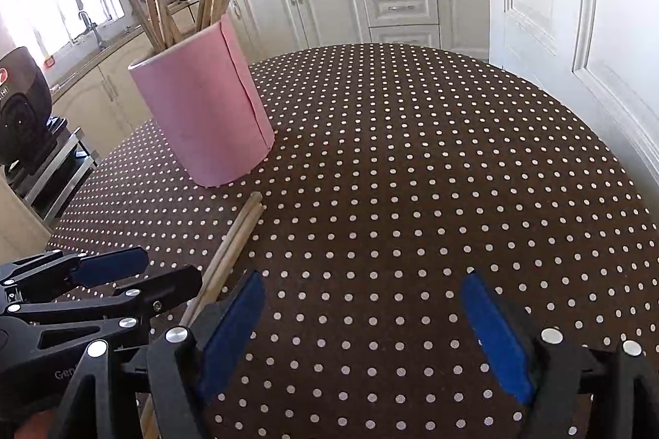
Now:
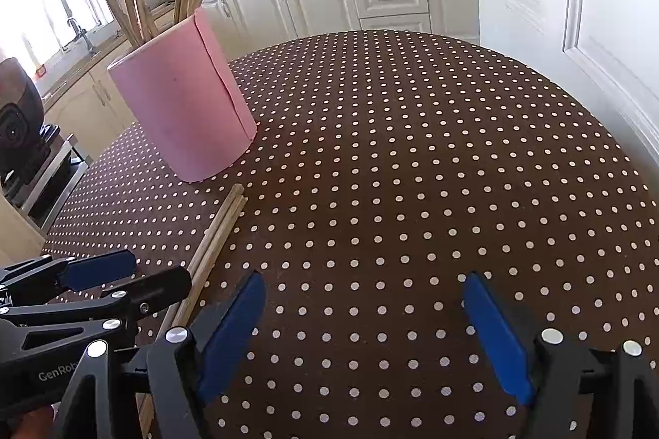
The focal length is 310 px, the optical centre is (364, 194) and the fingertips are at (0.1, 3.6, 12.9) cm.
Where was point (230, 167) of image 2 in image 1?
[247, 174]
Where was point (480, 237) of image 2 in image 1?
[491, 253]
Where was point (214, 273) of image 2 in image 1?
[231, 279]
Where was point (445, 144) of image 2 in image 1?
[461, 163]
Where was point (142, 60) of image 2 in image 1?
[165, 64]
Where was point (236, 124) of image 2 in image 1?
[255, 132]
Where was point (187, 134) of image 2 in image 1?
[206, 140]
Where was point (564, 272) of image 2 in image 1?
[569, 288]
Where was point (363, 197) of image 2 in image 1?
[382, 211]
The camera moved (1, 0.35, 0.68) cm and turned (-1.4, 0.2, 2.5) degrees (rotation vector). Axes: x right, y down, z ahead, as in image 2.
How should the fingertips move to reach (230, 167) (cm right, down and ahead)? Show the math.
Match in image 1: (247, 174)
Lens distortion: too large to triangulate
Depth ≈ 20.9 cm
Right of the camera ≈ -9.8 cm
Down from the camera ≈ -2.0 cm
From the fingertips = (right, down, depth) - fingertips = (-9.8, -2.0, 20.9) - (0.1, 3.6, 12.9) = (-9.9, -5.6, 8.0) cm
Between the fingers? no
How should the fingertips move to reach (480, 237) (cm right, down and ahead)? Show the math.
Match in image 1: (491, 253)
Lens distortion: too large to triangulate
Depth ≈ 13.8 cm
Right of the camera ≈ 5.4 cm
Down from the camera ≈ 2.0 cm
From the fingertips = (right, down, depth) - fingertips = (5.4, 2.0, 13.8) - (0.1, 3.6, 12.9) = (5.3, -1.6, 0.9) cm
Between the fingers? no
